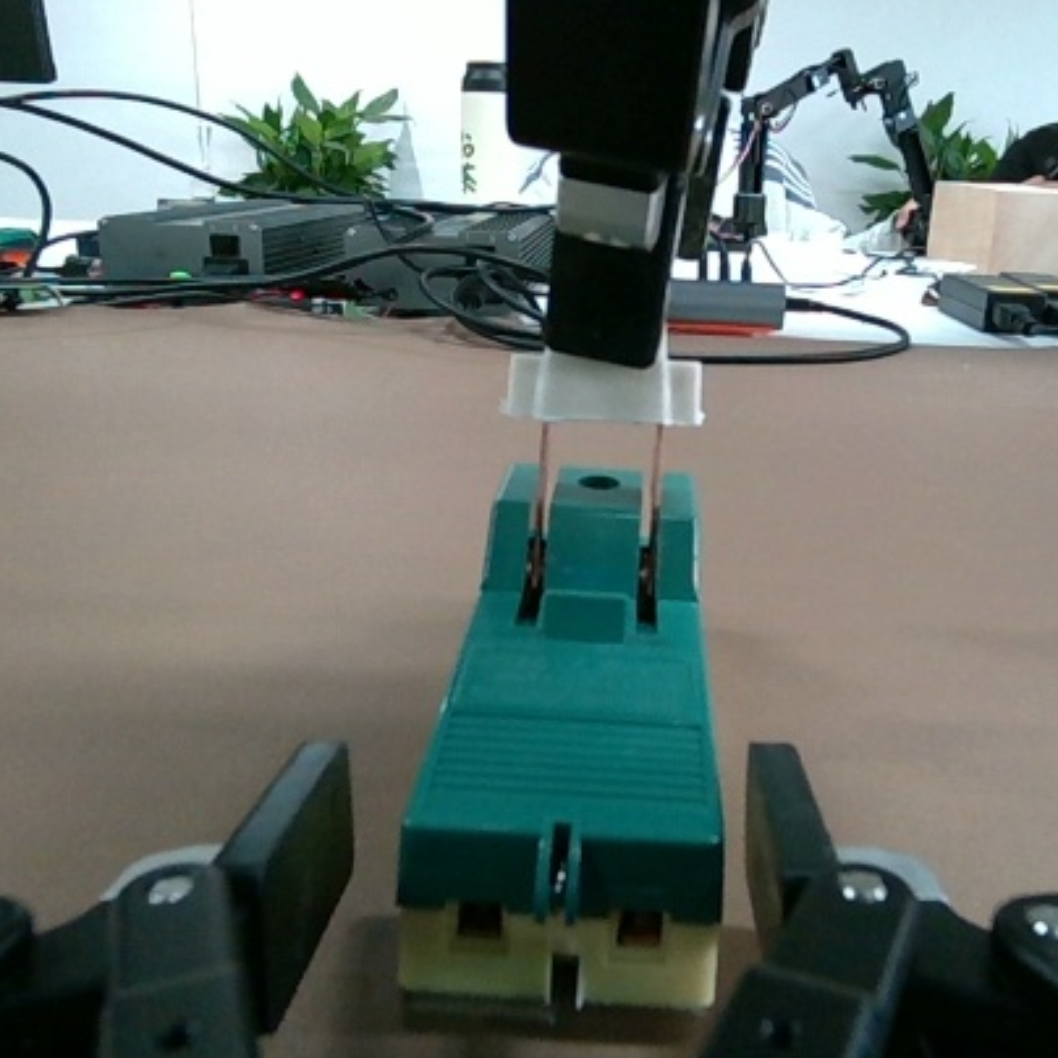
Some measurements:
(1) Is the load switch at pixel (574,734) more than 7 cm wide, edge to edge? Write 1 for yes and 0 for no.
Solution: 0
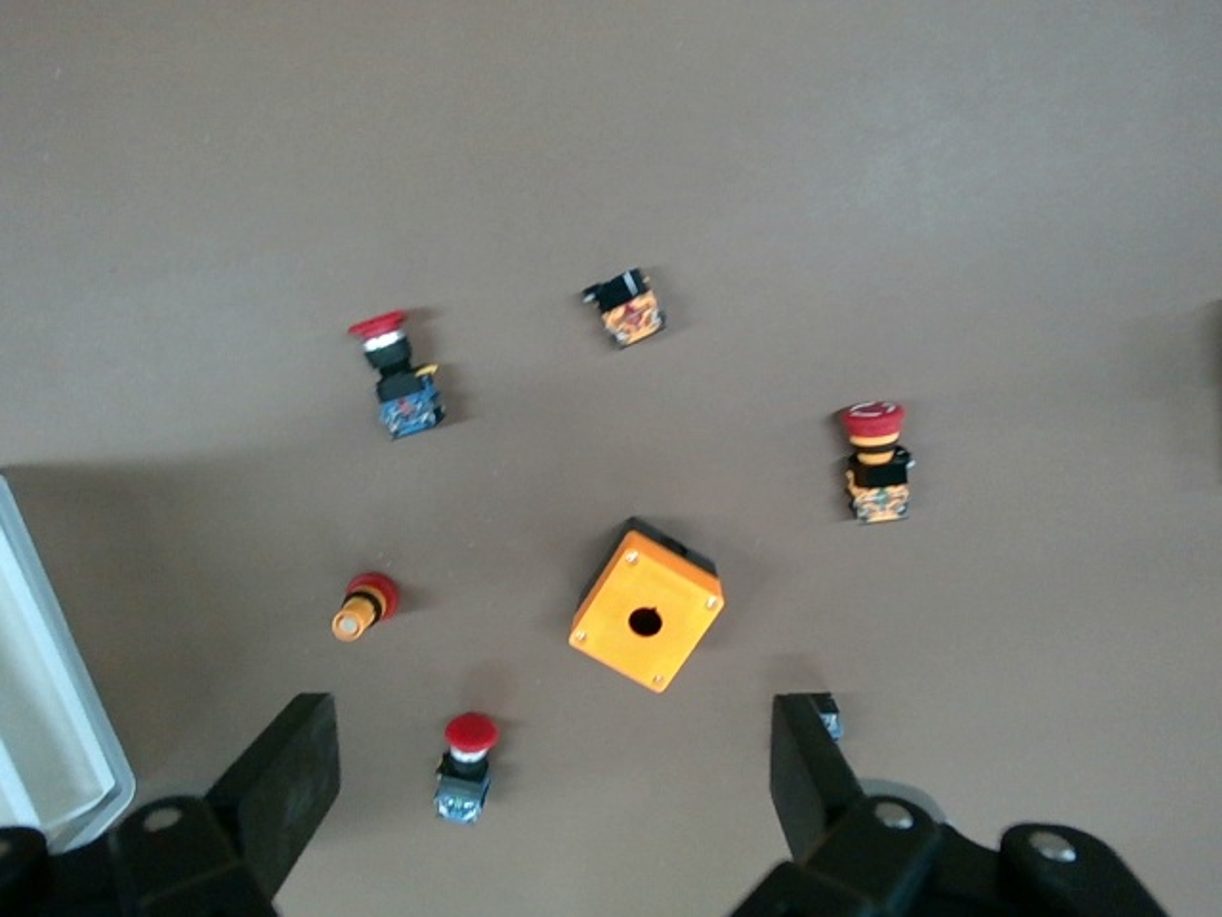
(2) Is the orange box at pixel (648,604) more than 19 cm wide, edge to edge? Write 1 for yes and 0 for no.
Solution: 0
